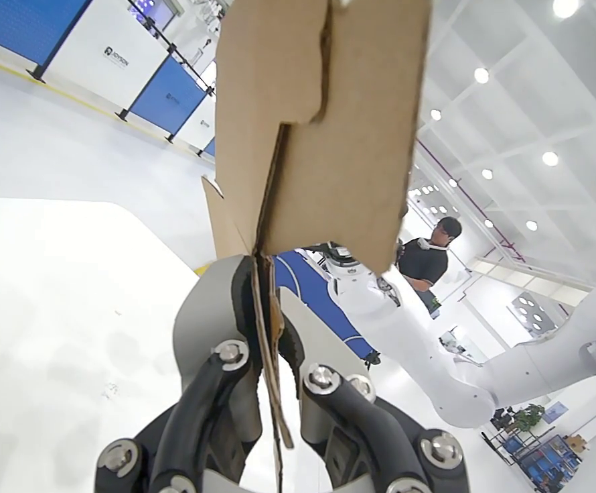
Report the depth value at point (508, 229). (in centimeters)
624.7cm
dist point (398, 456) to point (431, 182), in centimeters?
721.7cm
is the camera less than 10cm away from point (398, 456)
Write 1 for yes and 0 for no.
1
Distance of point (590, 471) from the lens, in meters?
0.304m
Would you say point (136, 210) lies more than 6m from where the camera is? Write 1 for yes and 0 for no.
0
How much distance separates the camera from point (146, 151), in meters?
3.759m
